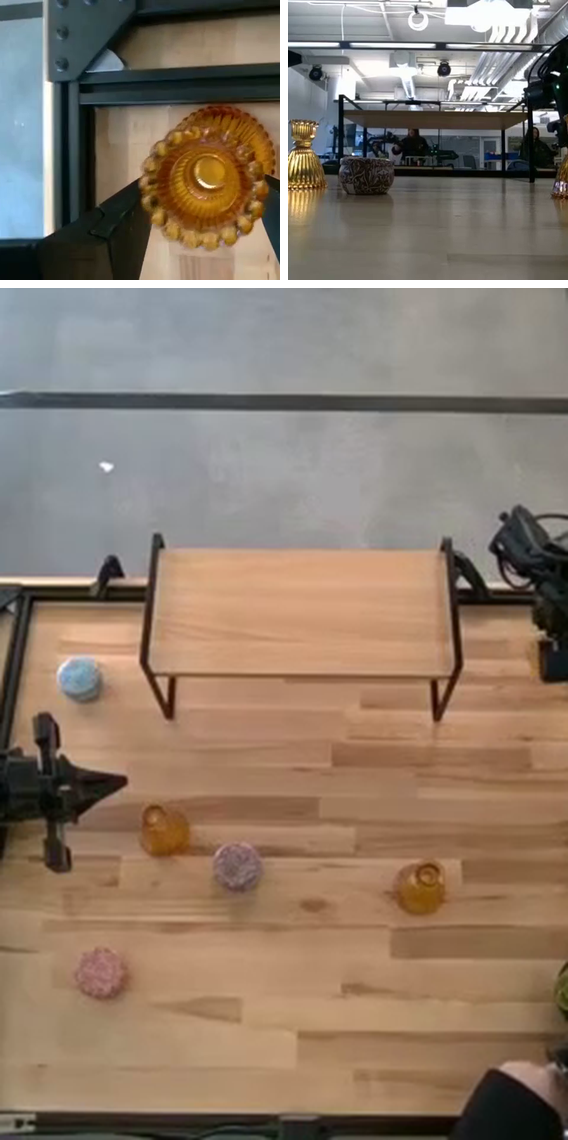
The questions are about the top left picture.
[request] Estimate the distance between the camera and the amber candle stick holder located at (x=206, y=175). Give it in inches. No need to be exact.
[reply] 3
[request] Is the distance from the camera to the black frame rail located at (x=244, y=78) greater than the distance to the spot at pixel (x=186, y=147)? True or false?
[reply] True.
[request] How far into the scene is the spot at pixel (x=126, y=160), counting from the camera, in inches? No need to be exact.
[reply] 7
